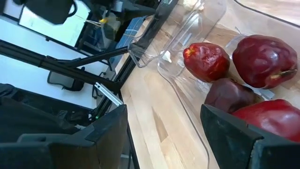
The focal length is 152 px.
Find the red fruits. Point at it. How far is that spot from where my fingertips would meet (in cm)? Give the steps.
Where the fingertips would meet: pixel (167, 110), depth ~ 10.9 cm
Red fruits: pixel (205, 61), depth ~ 26.0 cm
Ahead = object depth - fingertip depth = 26.0 - 10.9 = 15.1 cm
Right of the fingertips ~ 8.0 cm
Down from the fingertips ~ -5.9 cm
Distance = sqrt(ahead**2 + right**2 + down**2) = sqrt(15.1**2 + 8.0**2 + (-5.9)**2) = 18.1 cm
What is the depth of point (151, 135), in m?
0.413
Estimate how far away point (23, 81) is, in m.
2.828
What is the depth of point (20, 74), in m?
2.845
